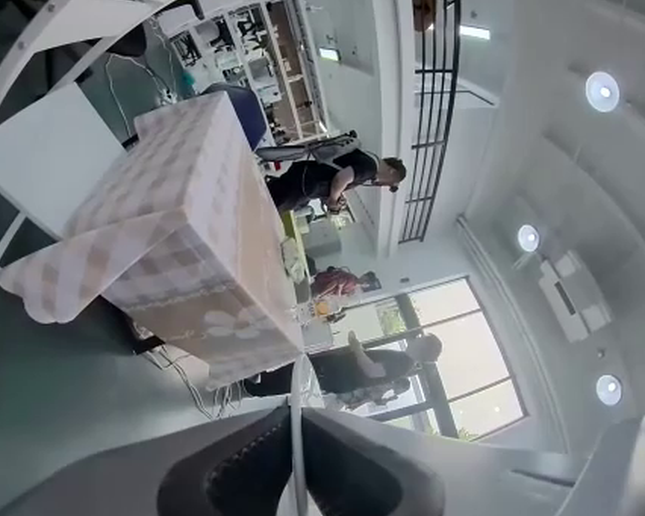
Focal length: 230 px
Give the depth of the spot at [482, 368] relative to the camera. It's 399.5cm away.
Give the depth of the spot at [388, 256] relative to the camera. It's 548.7cm away.
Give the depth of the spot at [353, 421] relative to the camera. It's 7.7cm away.
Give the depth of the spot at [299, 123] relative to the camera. It's 320.4cm away.
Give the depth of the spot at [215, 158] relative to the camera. It's 42.1cm away.
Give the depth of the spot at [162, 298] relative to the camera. It's 34.9cm away.
